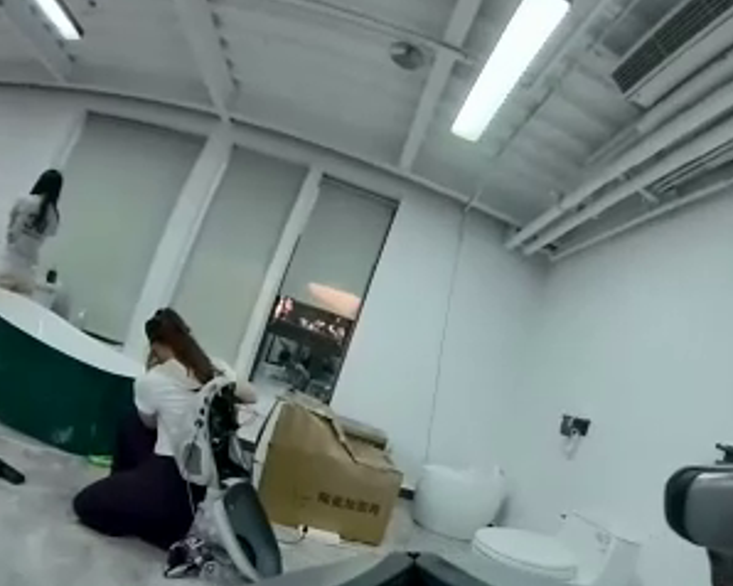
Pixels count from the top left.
The estimated depth of the spot at pixel (x=687, y=163) from the camera is 1.76 meters.
The estimated depth of the spot at pixel (x=77, y=294) from the camera is 3.12 meters.
The estimated depth of the spot at pixel (x=119, y=173) from the camera is 3.39 meters.
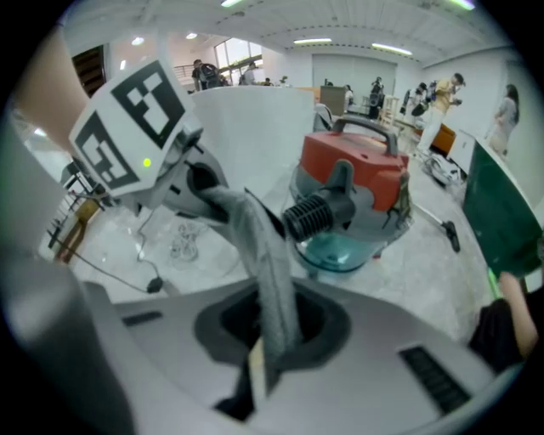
The estimated depth of the spot at pixel (x=382, y=261) from the camera is 0.44 meters.
The estimated depth of the spot at pixel (x=211, y=188) from the camera is 0.16 meters.
The estimated depth of the spot at pixel (x=215, y=240) from the camera is 0.59 meters.
